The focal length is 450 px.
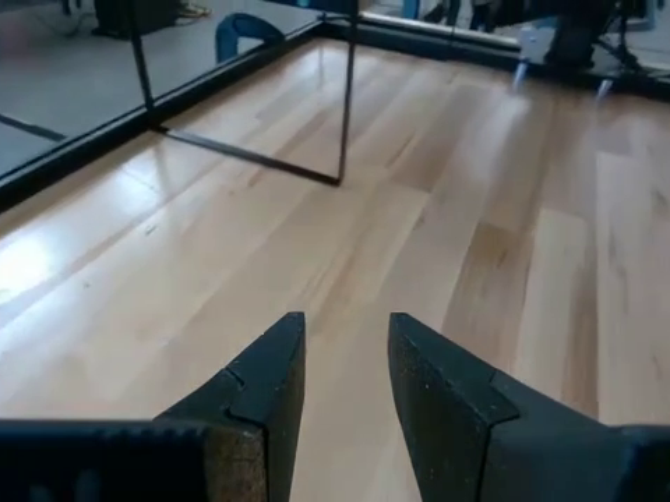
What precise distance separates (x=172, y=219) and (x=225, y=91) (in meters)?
0.25

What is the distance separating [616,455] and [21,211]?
38.8 cm

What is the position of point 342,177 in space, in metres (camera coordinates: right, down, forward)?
(0.006, -0.062, 0.383)

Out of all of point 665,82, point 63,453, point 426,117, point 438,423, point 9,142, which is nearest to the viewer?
point 63,453

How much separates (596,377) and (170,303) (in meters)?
0.25

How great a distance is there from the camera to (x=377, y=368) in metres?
0.25

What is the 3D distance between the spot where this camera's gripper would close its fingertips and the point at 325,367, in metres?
0.14

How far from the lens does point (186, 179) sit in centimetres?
37.5

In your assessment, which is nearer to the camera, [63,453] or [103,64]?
[63,453]

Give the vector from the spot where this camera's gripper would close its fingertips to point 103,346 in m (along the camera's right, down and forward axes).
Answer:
(-0.132, 0.033, 0.132)

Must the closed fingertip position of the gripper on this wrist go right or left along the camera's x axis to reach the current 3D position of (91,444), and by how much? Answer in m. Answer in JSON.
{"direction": "left", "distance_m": 0.023}

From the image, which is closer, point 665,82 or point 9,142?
point 665,82

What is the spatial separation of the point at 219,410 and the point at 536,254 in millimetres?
322

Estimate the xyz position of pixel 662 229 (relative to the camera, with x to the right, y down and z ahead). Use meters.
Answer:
(0.263, -0.017, 0.376)

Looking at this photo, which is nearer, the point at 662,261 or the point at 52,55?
the point at 662,261

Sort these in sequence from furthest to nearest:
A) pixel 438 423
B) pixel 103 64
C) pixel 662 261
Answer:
pixel 103 64, pixel 662 261, pixel 438 423

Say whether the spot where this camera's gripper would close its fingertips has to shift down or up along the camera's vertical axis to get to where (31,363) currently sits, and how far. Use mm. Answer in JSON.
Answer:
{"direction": "down", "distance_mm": 39}

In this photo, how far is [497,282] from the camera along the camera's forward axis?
31.0 centimetres

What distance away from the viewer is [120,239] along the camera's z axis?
0.31 m

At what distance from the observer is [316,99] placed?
522 mm

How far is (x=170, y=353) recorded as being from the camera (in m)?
0.24

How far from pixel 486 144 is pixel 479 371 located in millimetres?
435

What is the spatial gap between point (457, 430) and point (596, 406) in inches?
8.54

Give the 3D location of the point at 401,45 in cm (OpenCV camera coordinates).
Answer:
(9.9, -31.0, 68.8)

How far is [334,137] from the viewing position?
0.46 metres

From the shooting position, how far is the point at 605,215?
0.39 metres

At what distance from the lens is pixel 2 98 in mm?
2354
